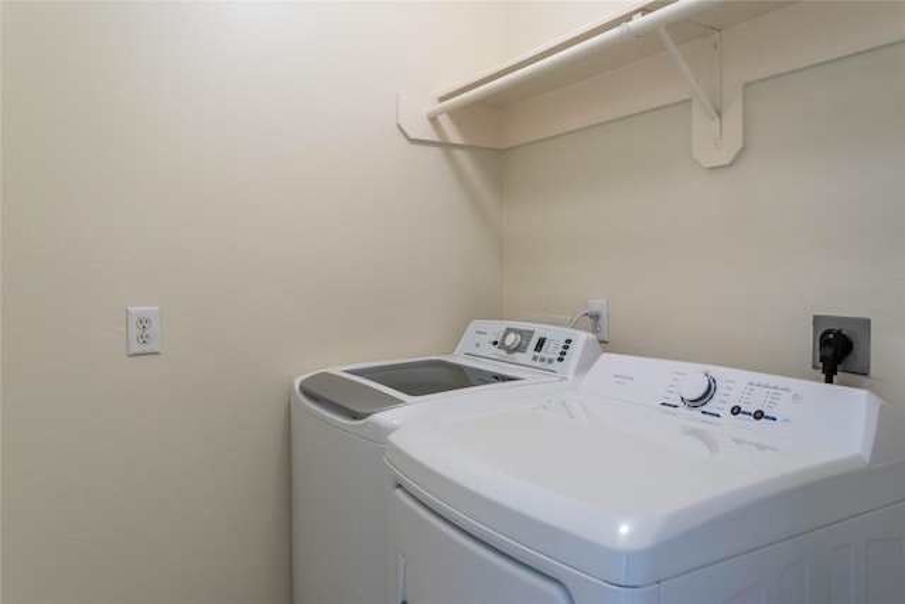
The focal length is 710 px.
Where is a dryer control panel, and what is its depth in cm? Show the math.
Pixel: (737, 399)
Edges: (590, 374), (873, 422)
Apparent span = sqrt((873 - 590)^2 + (422 - 374)^2) = 287 px
Real span: about 53.6 cm
Distance = focal length * real span / apparent span = 710 * 53.6 / 287 = 132.6 cm
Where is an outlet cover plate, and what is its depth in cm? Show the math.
Pixel: (857, 341)
Edges: (813, 318), (870, 361)
Apparent span = sqrt((870 - 813)^2 + (361 - 318)^2) = 71 px
Real span: about 13.9 cm
Distance = focal length * real span / apparent span = 710 * 13.9 / 71 = 139.0 cm
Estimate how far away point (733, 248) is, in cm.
161.1
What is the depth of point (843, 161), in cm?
141.8
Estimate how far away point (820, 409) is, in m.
1.212
